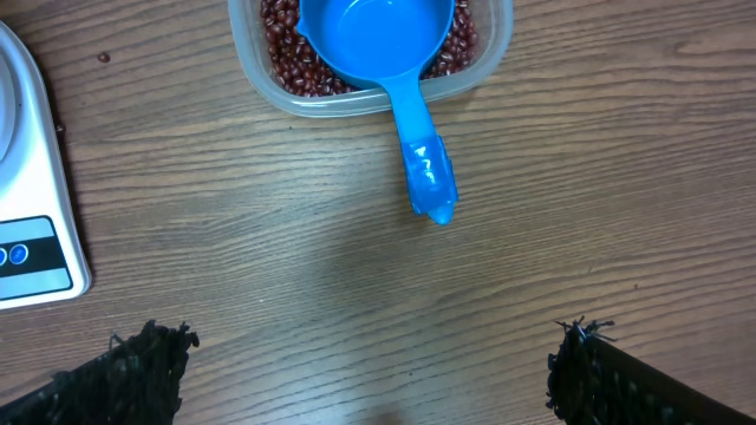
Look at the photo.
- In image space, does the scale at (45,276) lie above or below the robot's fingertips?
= above
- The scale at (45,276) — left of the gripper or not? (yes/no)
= yes
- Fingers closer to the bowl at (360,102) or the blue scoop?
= bowl
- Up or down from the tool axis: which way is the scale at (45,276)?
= down
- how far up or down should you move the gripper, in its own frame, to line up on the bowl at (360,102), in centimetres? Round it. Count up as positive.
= 4
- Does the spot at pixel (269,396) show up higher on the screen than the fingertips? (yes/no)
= no
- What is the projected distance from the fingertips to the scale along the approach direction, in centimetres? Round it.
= 15
